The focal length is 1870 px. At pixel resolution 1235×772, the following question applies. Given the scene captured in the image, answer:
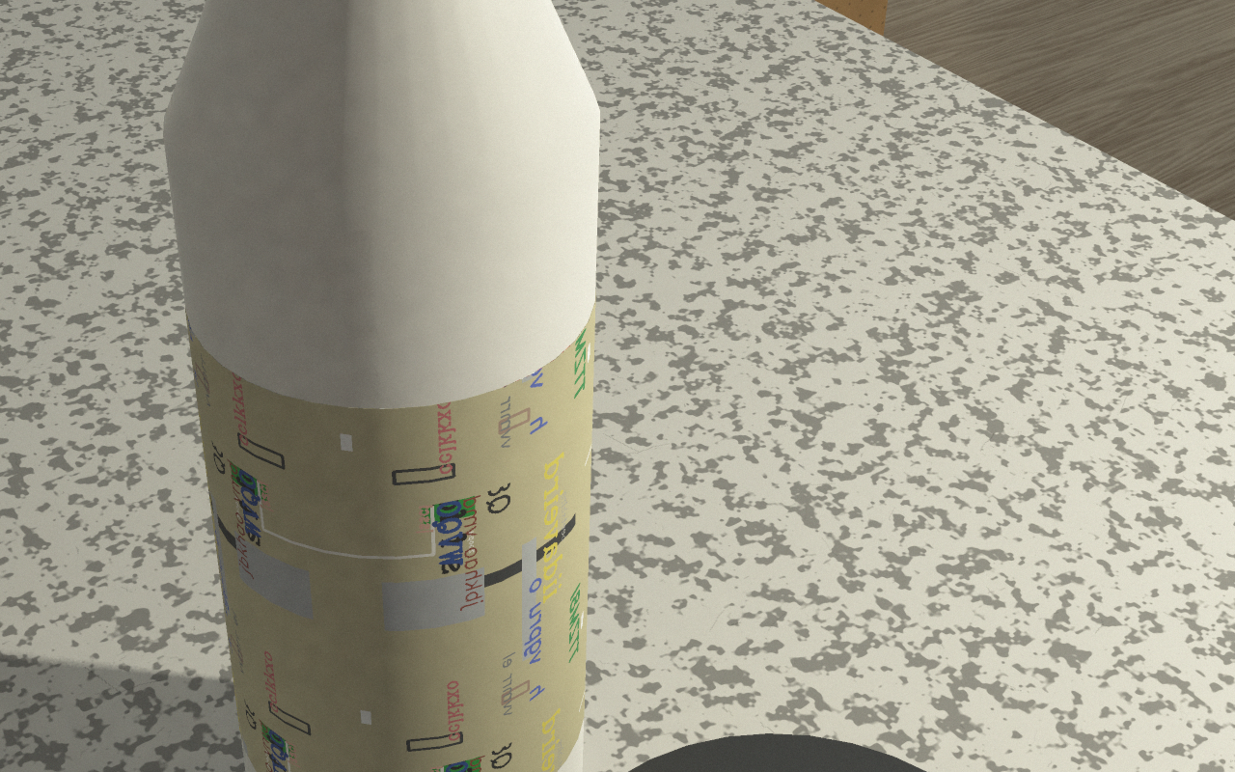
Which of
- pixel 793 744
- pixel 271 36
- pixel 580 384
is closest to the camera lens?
pixel 271 36

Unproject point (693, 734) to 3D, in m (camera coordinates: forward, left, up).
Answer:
(0.463, -0.019, -0.086)

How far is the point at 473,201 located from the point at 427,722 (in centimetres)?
11.6

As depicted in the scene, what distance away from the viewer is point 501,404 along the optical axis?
0.327 metres

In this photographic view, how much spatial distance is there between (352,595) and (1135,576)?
0.841 feet

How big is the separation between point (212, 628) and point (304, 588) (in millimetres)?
150

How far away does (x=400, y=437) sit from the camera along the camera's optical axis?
0.323 m

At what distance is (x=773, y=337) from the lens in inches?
23.74

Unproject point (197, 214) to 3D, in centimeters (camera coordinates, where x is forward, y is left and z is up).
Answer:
(31.2, 7.0, 2.9)

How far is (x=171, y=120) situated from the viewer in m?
0.317

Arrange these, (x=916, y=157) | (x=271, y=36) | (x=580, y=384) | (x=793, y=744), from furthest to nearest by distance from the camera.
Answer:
(x=916, y=157) → (x=793, y=744) → (x=580, y=384) → (x=271, y=36)

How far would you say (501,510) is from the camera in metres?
0.341

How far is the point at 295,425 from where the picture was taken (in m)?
0.325

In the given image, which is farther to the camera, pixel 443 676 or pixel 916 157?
pixel 916 157

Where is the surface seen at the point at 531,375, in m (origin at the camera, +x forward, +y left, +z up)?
(0.329, 0.015, 0.002)

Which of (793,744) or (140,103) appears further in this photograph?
(140,103)

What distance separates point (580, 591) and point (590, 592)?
12.4cm

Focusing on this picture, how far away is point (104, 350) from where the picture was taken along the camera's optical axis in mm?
586

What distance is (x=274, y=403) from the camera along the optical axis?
324 mm

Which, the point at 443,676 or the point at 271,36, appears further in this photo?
the point at 443,676

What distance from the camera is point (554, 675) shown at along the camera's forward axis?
38.1 centimetres

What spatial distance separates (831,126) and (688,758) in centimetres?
37.6

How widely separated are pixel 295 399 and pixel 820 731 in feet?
0.648
